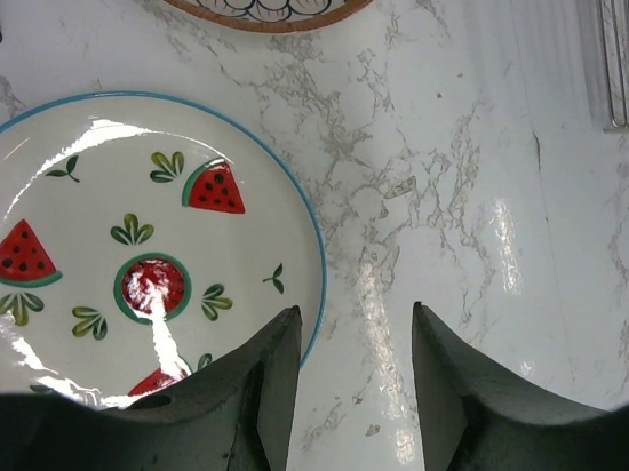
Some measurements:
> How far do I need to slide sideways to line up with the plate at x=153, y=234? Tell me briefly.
119 millimeters left or so.
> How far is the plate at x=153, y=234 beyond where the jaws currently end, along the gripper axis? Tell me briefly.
The plate at x=153, y=234: 99 millimeters.
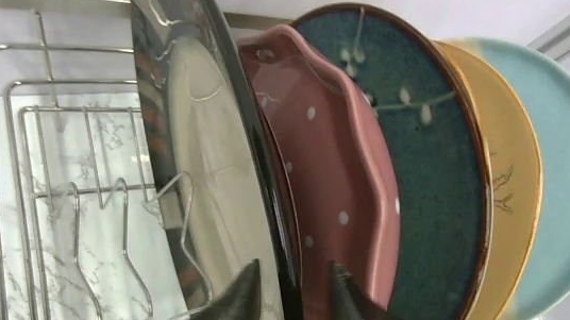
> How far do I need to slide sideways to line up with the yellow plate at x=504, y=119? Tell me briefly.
103 millimeters right or so.
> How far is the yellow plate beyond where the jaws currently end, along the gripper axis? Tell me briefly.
The yellow plate: 86 millimeters.
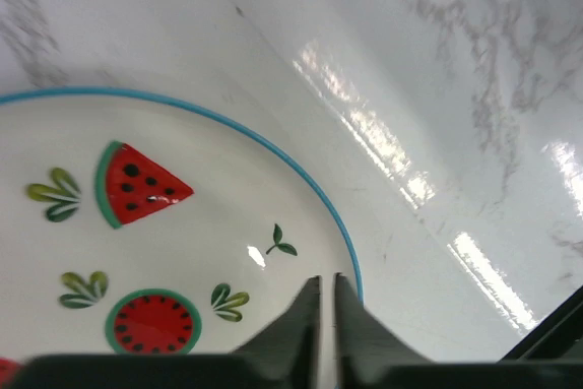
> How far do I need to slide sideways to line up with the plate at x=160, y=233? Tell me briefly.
74 millimeters left or so.
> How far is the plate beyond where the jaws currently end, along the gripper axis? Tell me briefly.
The plate: 34 millimeters.
